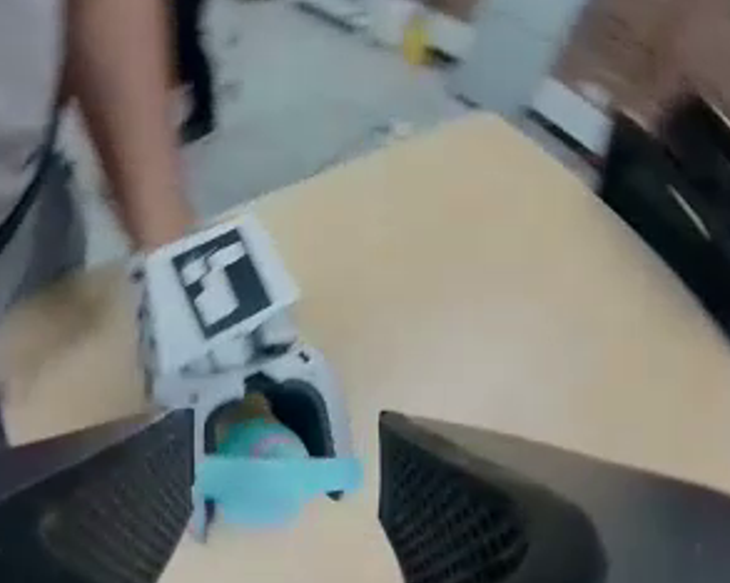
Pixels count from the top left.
Say whether pixel (x=477, y=58) is located less than 100 cm from the camera that shot this. Yes or no?
no

Depth reading at pixel (x=531, y=38) (cm)?
189 cm

How do pixel (x=616, y=66) and pixel (x=414, y=38) compare, which is closer to the camera?
pixel (x=616, y=66)

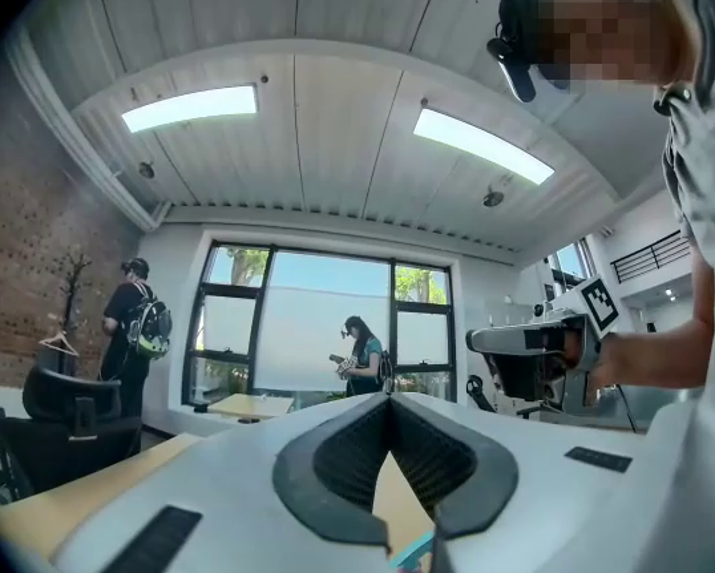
Say whether pixel (x=383, y=283) is located less than 100 cm from the camera that shot this. Yes or no?
no

Depth reading at pixel (x=445, y=333) (cm)?
240 cm

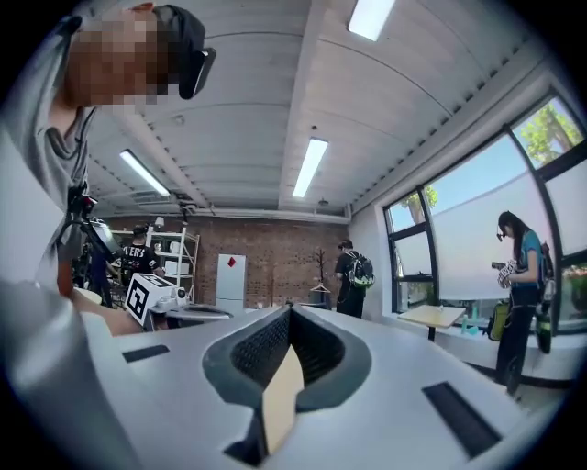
Say whether pixel (x=359, y=193) is located less than 520 cm from the camera that shot this. Yes or no?
yes

Depth reading at pixel (x=364, y=116) (cm)?
118 cm

